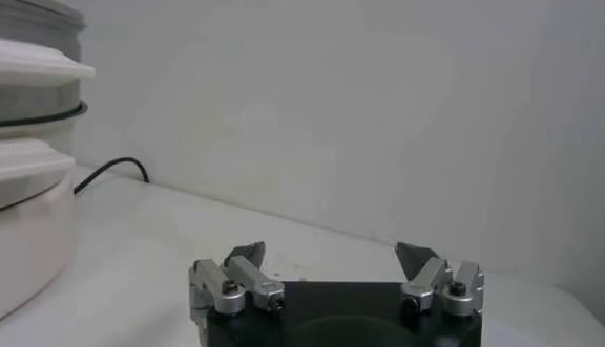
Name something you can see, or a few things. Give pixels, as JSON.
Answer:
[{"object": "black cable", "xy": [127, 159]}]

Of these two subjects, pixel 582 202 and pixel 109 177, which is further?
pixel 109 177

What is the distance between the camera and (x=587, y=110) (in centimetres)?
39.5

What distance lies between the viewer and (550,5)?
1.251 ft

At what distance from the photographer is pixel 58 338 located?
0.836 ft

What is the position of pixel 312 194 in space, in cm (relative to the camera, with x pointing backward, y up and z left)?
(-50.5, -3.1, -1.5)

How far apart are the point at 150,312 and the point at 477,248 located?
0.405m

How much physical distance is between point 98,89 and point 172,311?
428 mm

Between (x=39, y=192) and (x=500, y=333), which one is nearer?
(x=39, y=192)

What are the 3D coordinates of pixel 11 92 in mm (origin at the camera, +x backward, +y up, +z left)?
(-218, 50, 181)

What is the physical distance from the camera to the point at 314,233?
0.491 m

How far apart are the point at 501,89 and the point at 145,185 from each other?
53.6 cm

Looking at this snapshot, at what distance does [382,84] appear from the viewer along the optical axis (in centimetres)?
44.8

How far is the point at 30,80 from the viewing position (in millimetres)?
205

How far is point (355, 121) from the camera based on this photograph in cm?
46.7

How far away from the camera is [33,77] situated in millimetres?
199

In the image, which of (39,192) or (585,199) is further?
(585,199)

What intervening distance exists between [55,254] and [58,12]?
0.625 ft
